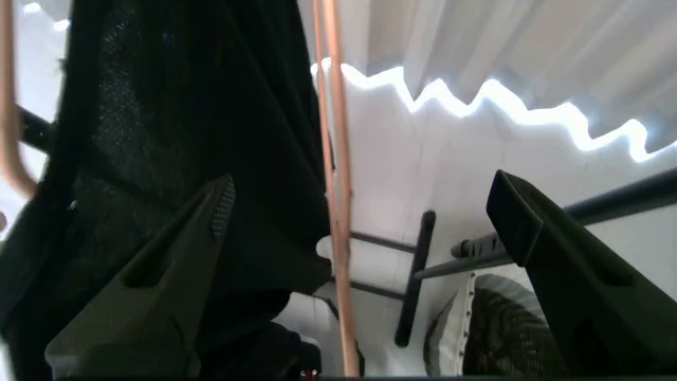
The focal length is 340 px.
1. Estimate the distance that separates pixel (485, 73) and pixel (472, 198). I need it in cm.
Around 38.6 centimetres.
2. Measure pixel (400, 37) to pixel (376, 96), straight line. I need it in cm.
Straight line: 22.0 centimetres.
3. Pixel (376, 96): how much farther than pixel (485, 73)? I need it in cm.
Approximately 16.5 centimetres.
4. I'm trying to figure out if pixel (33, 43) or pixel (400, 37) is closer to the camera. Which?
Pixel (400, 37), by the look of it.
